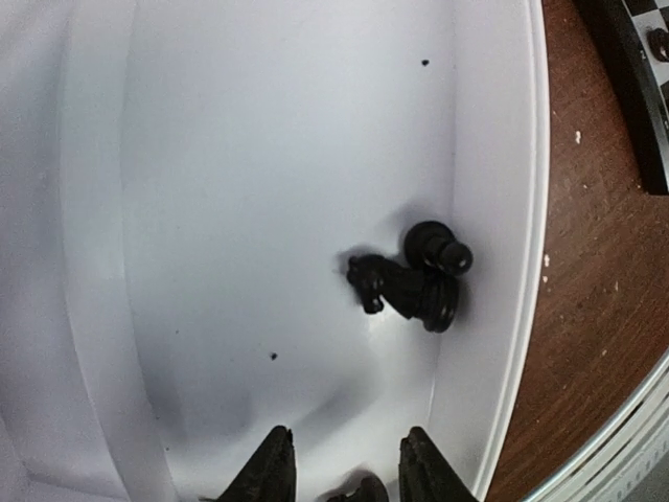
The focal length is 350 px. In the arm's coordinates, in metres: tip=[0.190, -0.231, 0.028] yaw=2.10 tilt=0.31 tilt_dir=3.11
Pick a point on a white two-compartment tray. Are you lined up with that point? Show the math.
White two-compartment tray: at (203, 152)
Spot straight below the gripper: (338, 410)
Offset right in the image ≈ -0.038 m
Offset up in the image ≈ 0.082 m
Image right, in the arm's axes = (cos(yaw), sin(yaw)) = (cos(2.10), sin(2.10)) = (-0.505, 0.863)
Image up, in the arm's axes = (-sin(yaw), cos(yaw)) = (-0.863, -0.505)
Move = offset right × image right + offset up × image up = -0.038 × (-0.505, 0.863) + 0.082 × (-0.863, -0.505) = (-0.052, -0.074) m
New position = tip + move = (0.190, -0.231) + (-0.052, -0.074) = (0.138, -0.305) m
Length of the move = √((-0.052)² + (-0.074)²) = 0.090 m
Lined up (within 0.02 m)? 0.090 ≥ 0.02, so no
